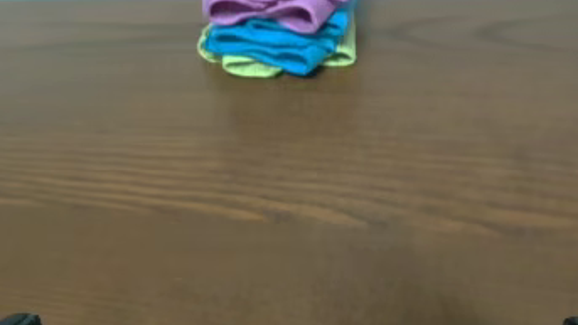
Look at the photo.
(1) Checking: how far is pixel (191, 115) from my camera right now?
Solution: 17.0 inches
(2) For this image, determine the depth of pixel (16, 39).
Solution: 22.9 inches
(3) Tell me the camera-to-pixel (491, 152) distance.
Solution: 14.3 inches
